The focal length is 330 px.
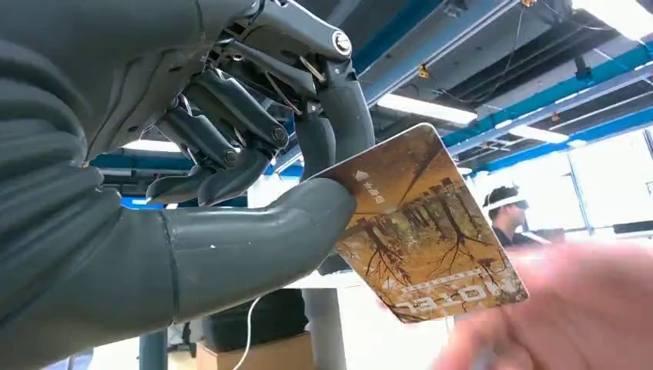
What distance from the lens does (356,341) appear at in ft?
1.545

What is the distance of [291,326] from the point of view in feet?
2.345

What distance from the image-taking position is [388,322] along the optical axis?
18.49 inches

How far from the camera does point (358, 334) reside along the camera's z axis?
471 mm

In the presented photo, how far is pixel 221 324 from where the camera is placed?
67.4 cm

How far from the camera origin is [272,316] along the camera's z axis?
2.312ft

